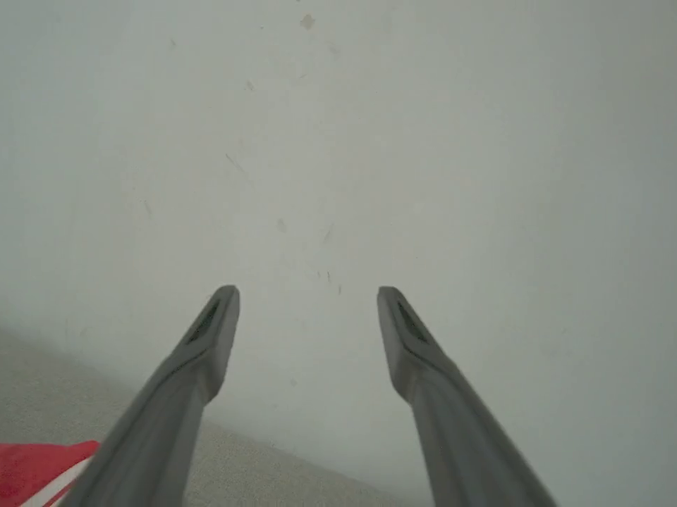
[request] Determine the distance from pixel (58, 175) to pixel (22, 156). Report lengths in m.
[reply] 0.077
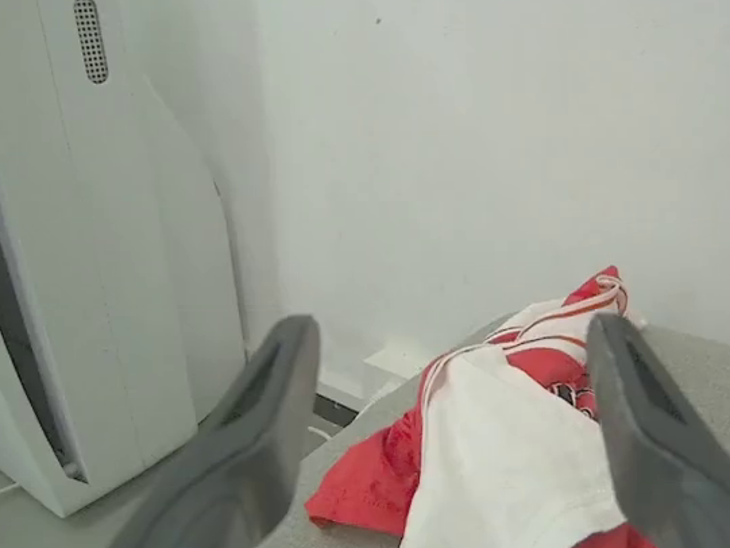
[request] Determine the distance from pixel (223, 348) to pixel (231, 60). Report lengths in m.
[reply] 0.429
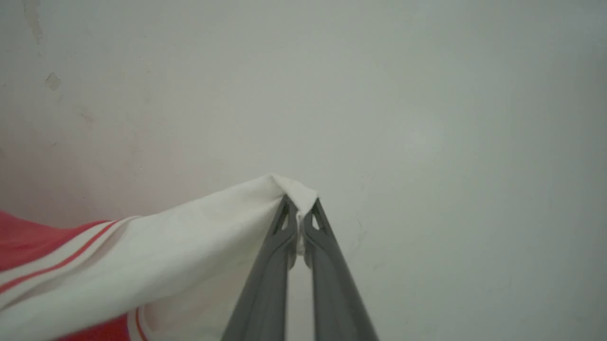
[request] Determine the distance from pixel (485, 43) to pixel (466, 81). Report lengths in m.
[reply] 0.060
